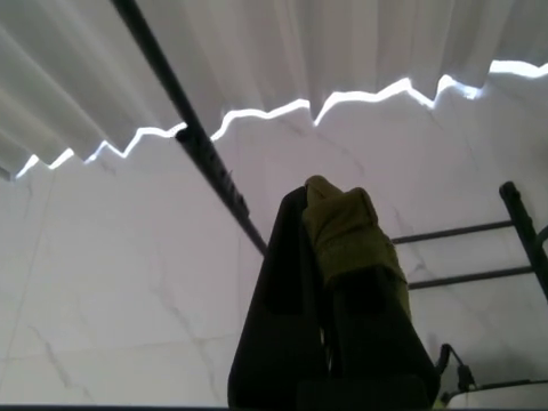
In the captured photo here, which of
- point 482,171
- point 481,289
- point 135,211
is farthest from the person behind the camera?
point 135,211

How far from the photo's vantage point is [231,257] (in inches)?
49.19

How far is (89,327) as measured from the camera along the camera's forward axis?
4.065 ft

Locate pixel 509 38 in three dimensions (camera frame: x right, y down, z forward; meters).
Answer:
(0.787, -0.559, 1.226)

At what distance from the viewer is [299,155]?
1.380m

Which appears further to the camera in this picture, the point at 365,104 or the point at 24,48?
the point at 365,104

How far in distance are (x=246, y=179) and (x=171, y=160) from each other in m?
0.336

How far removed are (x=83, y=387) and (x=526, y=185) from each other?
4.995 feet

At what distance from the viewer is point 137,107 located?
1.433 metres

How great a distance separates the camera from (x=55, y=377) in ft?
3.875

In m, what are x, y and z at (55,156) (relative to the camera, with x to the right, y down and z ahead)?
(-0.933, -0.208, 1.591)

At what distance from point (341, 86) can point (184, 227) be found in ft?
2.575

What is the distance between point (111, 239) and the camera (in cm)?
138.2

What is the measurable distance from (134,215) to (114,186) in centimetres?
17.7

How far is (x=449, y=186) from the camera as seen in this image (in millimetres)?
1208

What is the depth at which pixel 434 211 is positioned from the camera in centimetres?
117.9

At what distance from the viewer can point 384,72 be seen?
4.369 feet

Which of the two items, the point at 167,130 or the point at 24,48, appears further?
the point at 167,130

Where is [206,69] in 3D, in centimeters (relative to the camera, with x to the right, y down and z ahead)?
(-22.9, -46.3, 126.3)

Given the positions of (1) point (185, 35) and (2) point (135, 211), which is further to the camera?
(2) point (135, 211)

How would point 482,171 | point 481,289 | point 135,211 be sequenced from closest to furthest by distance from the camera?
point 481,289 < point 482,171 < point 135,211

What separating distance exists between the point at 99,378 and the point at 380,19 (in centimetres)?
140.5

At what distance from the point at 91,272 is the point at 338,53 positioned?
1.154m
